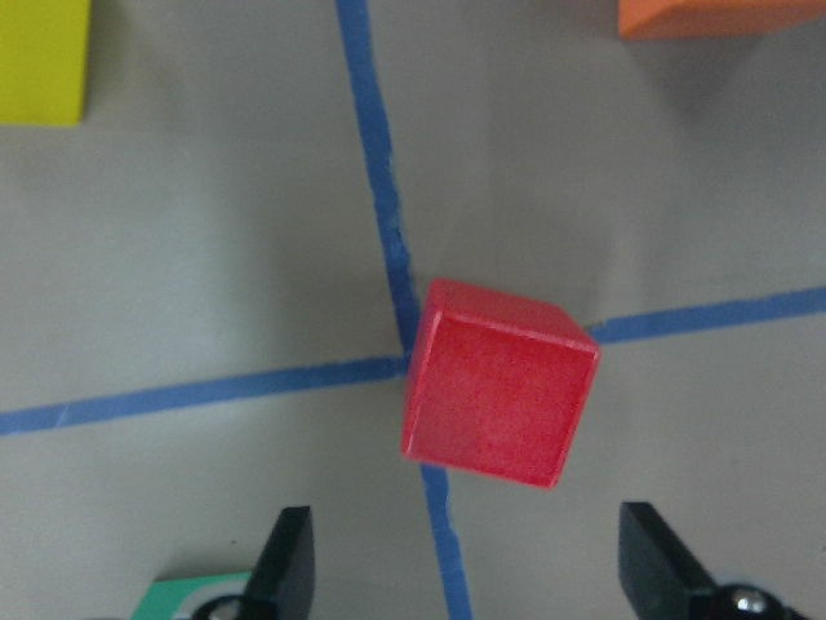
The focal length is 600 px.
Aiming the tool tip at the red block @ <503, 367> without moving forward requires 1 cm to the right and 4 cm up.
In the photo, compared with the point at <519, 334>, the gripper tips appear lower.
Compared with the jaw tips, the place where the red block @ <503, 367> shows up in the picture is higher.
